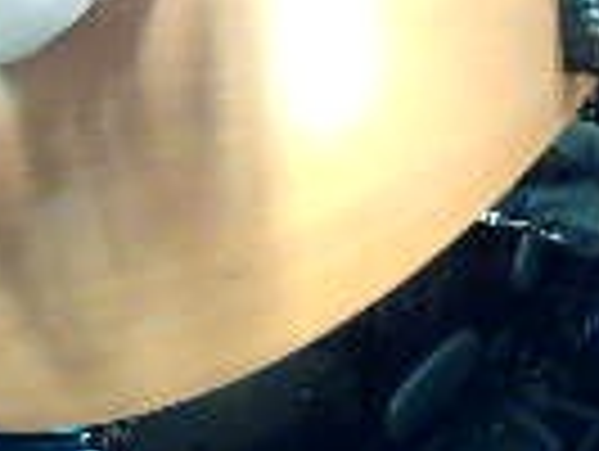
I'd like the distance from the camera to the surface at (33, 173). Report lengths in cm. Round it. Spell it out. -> Nineteen centimetres.
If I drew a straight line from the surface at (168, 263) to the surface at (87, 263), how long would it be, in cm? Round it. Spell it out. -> Six centimetres.
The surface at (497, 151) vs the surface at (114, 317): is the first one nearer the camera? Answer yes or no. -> No.
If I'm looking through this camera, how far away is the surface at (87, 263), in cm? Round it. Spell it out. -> Twenty-three centimetres.
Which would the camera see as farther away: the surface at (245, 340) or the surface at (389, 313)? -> The surface at (389, 313).
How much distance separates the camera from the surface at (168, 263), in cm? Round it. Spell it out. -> Twenty-seven centimetres.
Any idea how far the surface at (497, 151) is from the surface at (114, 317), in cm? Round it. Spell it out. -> Fifty-five centimetres.
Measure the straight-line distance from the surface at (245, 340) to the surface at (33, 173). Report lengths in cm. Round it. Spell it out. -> Twenty-three centimetres.
